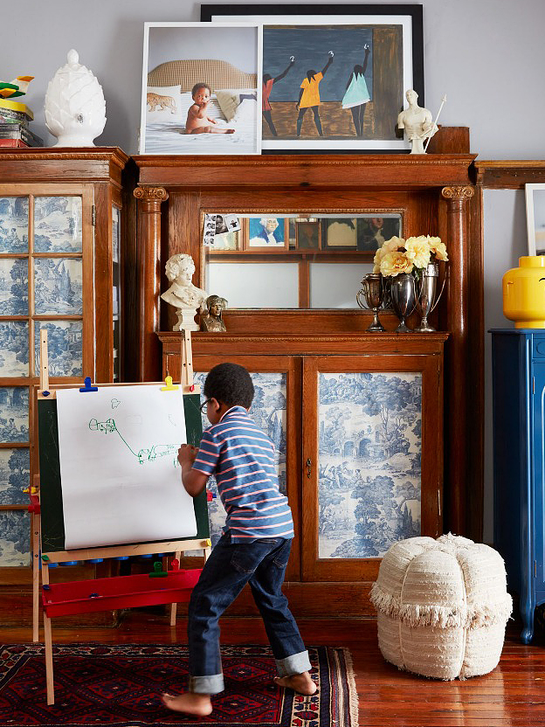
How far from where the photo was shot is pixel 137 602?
2895 mm

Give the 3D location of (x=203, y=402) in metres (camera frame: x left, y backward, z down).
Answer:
(0.32, -3.70, 0.18)

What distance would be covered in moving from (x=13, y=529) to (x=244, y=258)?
1.63m

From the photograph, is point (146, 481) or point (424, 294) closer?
point (146, 481)

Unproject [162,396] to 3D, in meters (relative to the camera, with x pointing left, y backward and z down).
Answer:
(0.43, -3.13, 0.13)

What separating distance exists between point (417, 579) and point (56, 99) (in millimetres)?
2527

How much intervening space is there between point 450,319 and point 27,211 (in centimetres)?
196

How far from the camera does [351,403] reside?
11.8 ft

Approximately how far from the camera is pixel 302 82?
381 cm

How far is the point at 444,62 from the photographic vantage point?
3.85 metres

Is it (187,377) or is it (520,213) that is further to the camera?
(520,213)

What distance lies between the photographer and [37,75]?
389cm

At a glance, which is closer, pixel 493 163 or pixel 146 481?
pixel 146 481

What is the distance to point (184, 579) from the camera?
2.96 m

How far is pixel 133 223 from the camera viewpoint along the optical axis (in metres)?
3.88

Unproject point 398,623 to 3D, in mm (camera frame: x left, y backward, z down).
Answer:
(-468, -2946, 963)

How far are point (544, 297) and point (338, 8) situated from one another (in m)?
1.70

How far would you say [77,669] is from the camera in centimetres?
303

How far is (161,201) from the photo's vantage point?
3.76m

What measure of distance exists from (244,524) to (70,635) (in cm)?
125

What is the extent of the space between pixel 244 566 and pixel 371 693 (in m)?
0.68
